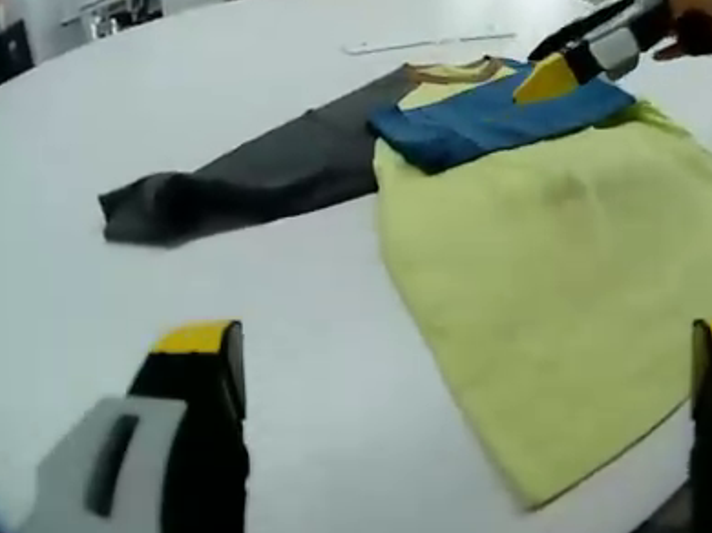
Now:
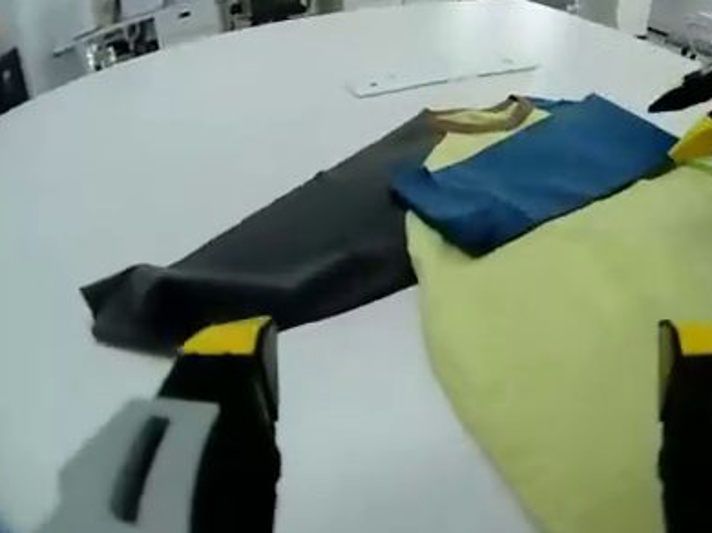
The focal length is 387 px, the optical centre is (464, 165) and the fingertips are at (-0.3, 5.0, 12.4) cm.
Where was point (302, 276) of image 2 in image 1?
[285, 182]
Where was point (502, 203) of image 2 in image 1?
[459, 136]
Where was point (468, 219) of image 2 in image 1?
[427, 144]
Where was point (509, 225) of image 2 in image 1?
[461, 151]
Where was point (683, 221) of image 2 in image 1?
[631, 168]
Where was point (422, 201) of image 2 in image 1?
[391, 130]
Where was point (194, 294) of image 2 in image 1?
[196, 192]
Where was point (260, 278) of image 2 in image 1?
[250, 183]
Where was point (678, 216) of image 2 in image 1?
[626, 162]
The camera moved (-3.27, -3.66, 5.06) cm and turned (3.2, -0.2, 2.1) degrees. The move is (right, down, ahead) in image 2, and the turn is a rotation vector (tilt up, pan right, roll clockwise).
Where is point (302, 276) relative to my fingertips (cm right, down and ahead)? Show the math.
In image 1: (285, 182)
Lens distortion: too large to triangulate
Estimated depth ≈ 22.3 cm
Right of the camera ≈ -10.3 cm
Down from the camera ≈ 7.0 cm
From the fingertips = (right, down, depth) - fingertips = (-10.3, 7.0, 22.3) - (-0.3, 5.0, 12.4) = (-10.0, 2.0, 9.9) cm
Would closing now pinch that exact spot? no
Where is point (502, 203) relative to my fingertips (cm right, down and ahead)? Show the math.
In image 1: (459, 136)
Lens distortion: small
Without the rotation = (459, 136) rotated by (-3.2, 0.2, -2.1) degrees = (460, 158)
Parallax in y = 158 - 203 = -45 px
Pixels from centre = 158 - 165 = -7 px
Depth = (focal length · move down - pixels from centre · move ahead) / parallax = (387 · (-3.66) - (-7) · 5.06) / (-45) = (-1416.42 - (-35.42)) / (-45) = -1381 / (-45) = 30.7 cm
Right of the camera = (x - centre x) · depth / focal length = (502 - 464) · 30.7 / 387 = 3.0 cm
Down from the camera = (y - centre y) · depth / focal length = (203 - 165) · 30.7 / 387 = 3.0 cm
From the fingertips = (right, down, depth) - fingertips = (3.0, 3.0, 30.7) - (-0.3, 5.0, 12.4) = (3.3, -2.0, 18.3) cm
Would closing now pinch that exact spot? no
